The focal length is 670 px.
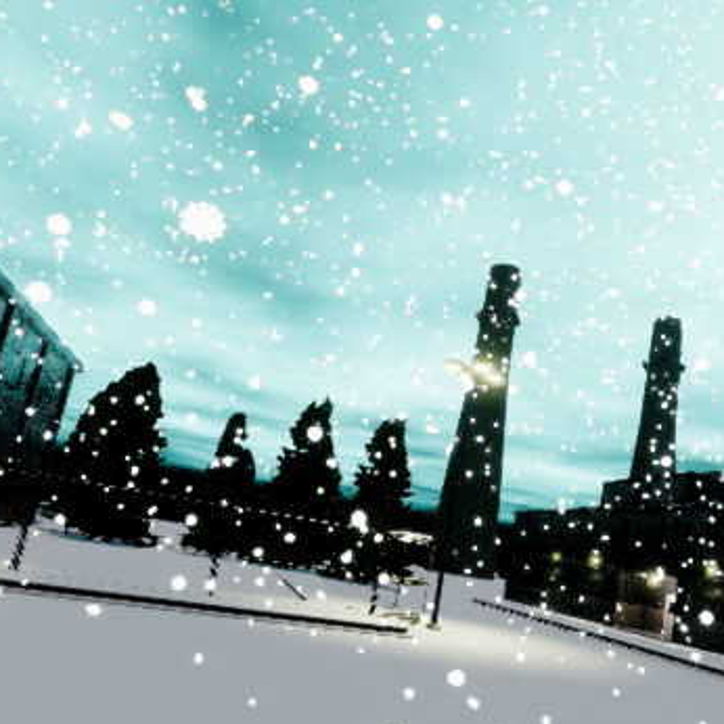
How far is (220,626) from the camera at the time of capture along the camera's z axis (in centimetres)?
1773

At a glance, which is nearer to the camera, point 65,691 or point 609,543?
point 65,691

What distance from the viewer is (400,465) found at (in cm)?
4894

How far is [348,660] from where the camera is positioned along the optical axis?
15.1 m

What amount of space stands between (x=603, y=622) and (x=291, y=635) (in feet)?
97.0

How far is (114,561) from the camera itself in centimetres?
3354

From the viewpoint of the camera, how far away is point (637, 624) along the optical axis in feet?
128

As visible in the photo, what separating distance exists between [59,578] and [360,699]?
1369 centimetres

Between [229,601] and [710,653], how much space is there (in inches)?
858

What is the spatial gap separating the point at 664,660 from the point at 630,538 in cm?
1624

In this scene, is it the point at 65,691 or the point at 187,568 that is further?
the point at 187,568

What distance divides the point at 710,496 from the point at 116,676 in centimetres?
3897

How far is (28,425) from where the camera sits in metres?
61.2

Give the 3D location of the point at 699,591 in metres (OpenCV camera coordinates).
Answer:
(18.00, 12.29, 32.01)

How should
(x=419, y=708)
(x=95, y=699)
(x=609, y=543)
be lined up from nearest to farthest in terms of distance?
1. (x=95, y=699)
2. (x=419, y=708)
3. (x=609, y=543)

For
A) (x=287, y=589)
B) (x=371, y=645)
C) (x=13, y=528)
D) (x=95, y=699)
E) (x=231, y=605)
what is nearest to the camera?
(x=95, y=699)

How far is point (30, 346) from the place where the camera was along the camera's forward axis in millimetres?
59486

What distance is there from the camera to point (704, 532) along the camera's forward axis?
108 feet

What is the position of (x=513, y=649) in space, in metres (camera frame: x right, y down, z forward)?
(5.17, 9.85, 21.21)

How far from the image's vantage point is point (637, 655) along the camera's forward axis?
24656 millimetres

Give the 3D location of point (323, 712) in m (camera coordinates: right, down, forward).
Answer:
(-0.56, 5.47, 10.06)

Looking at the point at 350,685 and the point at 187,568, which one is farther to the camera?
the point at 187,568

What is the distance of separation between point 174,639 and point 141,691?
16.6ft
